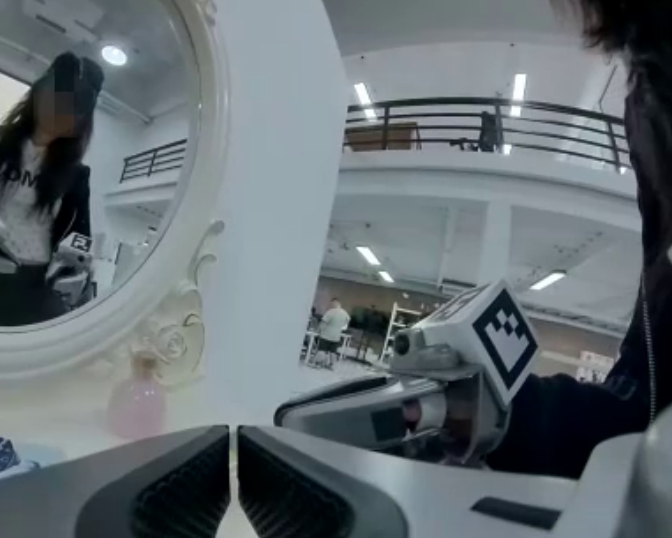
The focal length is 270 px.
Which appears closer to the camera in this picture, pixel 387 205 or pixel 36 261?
pixel 36 261

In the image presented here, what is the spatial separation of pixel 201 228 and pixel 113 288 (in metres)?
0.171

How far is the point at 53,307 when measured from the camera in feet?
0.641

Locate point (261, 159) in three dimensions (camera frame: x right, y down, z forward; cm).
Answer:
(-14.6, -23.7, 53.8)

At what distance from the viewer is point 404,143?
3178 mm

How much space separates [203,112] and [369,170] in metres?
2.832

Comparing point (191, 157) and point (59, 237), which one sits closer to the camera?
point (59, 237)

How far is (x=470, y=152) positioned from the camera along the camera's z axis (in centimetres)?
264.2

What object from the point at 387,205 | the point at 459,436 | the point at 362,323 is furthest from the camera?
the point at 362,323

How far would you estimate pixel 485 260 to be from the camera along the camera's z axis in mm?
2502

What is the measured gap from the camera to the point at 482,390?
0.511 ft

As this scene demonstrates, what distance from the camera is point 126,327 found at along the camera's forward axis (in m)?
0.273

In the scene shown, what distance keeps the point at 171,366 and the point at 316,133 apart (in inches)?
30.78

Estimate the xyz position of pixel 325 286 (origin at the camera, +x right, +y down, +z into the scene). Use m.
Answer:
(-0.224, 0.390, 6.027)

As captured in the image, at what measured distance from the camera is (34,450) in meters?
0.108

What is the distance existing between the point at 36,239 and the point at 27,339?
0.122 m

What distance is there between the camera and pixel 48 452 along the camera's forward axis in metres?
0.119

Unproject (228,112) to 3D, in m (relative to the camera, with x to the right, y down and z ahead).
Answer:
(-0.167, -0.279, 0.405)

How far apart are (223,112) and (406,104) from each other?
11.788 feet

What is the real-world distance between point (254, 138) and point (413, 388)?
0.522m

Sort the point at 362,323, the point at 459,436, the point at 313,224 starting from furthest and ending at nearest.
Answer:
the point at 362,323
the point at 313,224
the point at 459,436

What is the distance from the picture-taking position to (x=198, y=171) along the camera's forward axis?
384 mm

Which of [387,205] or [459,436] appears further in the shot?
[387,205]
